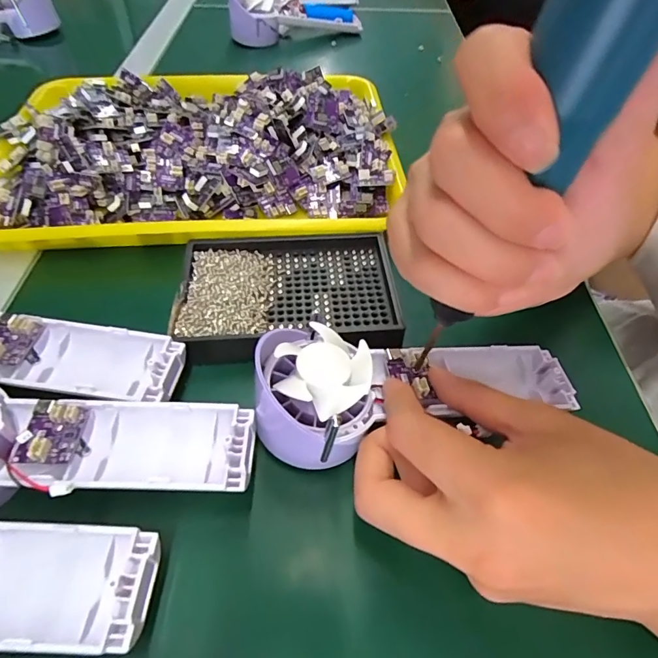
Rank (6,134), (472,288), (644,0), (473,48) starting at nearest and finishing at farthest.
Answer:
(644,0), (473,48), (472,288), (6,134)

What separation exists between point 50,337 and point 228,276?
0.356ft

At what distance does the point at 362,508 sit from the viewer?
0.182 m

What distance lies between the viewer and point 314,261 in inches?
12.16

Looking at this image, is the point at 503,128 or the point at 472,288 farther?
the point at 472,288

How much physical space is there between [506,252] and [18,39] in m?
0.741

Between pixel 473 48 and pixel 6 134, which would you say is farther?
pixel 6 134

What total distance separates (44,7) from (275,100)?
452 millimetres

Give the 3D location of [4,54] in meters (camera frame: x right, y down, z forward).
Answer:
(-0.434, -0.368, 0.590)

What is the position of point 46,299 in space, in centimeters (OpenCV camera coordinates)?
(-20.1, -2.1, 31.4)

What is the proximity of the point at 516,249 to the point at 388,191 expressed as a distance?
0.210 m

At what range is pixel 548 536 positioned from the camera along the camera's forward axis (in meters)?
0.150

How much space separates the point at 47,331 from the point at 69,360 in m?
0.023

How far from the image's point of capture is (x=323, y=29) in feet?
1.973

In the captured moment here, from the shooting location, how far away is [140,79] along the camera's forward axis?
432mm

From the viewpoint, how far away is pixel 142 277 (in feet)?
1.083

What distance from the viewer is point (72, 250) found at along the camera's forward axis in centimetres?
33.2

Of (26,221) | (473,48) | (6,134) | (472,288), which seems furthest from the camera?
(6,134)

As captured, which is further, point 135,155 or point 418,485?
point 135,155

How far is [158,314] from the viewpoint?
329 mm

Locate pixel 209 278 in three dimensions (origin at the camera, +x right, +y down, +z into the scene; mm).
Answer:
(-78, -33, 289)

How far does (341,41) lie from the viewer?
0.600 metres
